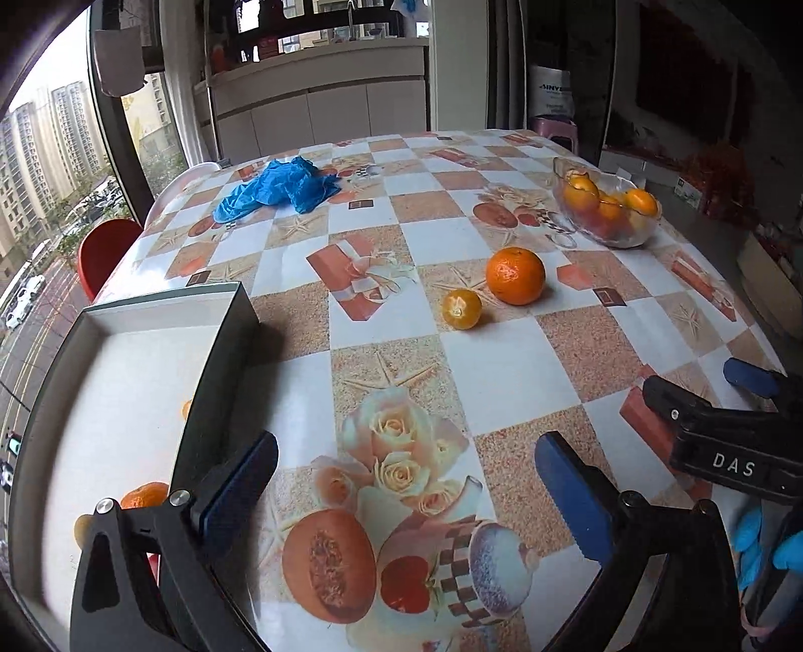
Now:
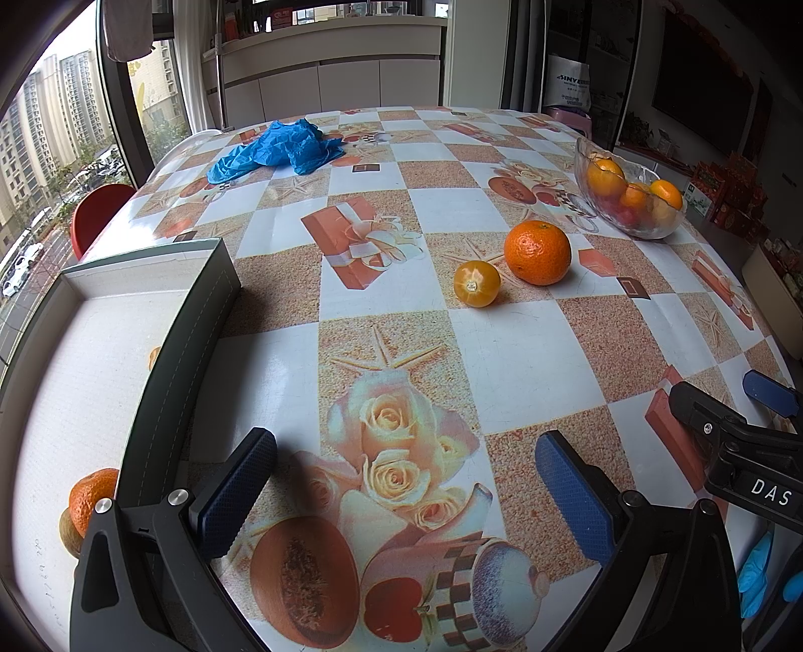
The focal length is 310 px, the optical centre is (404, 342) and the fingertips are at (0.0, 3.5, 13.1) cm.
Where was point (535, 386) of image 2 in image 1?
[516, 393]
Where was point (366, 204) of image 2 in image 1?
[363, 240]
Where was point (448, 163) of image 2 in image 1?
[436, 194]
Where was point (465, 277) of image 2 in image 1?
[451, 304]
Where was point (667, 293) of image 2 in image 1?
[644, 297]
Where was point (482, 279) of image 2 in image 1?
[465, 305]
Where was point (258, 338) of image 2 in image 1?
[279, 367]
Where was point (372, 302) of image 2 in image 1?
[374, 331]
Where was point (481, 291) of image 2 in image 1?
[465, 316]
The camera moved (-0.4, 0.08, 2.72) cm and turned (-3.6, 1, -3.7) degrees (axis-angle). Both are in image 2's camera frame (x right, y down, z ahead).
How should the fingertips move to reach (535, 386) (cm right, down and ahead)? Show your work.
Same point in image 1: (516, 393)
Lens distortion: too large to triangulate
Depth ≈ 12.6 cm
Right of the camera ≈ 5.7 cm
Down from the camera ≈ 1.9 cm
Offset = (right, down, depth) - fingertips = (5.7, 1.9, 12.6) - (0.0, 3.5, 13.1) = (5.7, -1.6, -0.5) cm
Between the fingers? no
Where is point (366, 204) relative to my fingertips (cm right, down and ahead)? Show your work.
Same point in image 1: (363, 240)
Lens distortion: too large to triangulate
Depth ≈ 21.2 cm
Right of the camera ≈ -2.8 cm
Down from the camera ≈ -10.2 cm
Offset = (right, down, depth) - fingertips = (-2.8, -10.2, 21.2) - (0.0, 3.5, 13.1) = (-2.8, -13.7, 8.1) cm
Between the fingers? no
